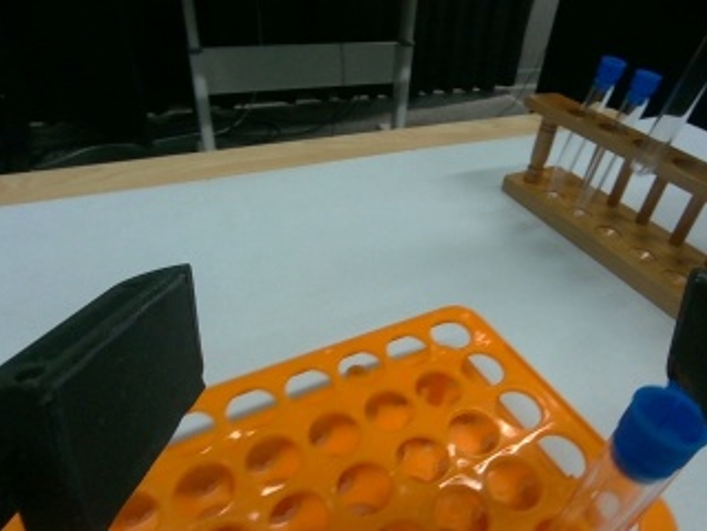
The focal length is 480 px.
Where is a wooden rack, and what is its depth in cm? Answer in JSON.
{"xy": [648, 253], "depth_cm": 34.7}
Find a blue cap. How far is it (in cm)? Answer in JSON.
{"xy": [659, 436], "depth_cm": 10.0}
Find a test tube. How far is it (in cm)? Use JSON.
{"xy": [610, 67], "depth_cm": 32.8}
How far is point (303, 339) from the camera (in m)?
0.27
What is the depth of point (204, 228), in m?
0.35
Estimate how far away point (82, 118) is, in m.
1.62
